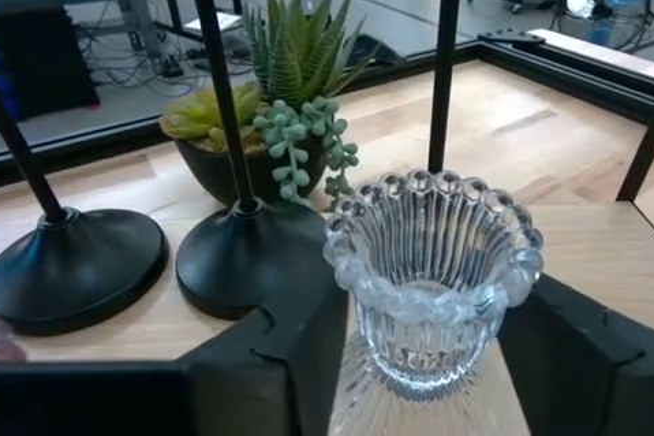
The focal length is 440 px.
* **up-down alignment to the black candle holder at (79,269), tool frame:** down by 3.2 cm
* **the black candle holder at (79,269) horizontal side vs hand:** left
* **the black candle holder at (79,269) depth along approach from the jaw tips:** 5.6 cm
